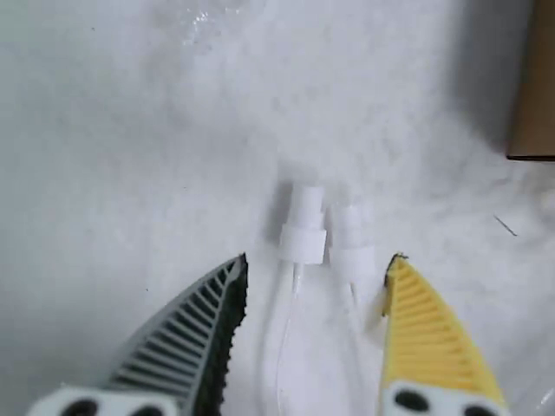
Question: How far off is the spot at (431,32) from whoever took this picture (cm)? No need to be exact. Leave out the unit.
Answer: 19

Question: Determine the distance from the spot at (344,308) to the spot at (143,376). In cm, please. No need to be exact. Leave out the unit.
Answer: 14

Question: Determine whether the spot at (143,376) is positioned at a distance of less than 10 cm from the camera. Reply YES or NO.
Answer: YES.

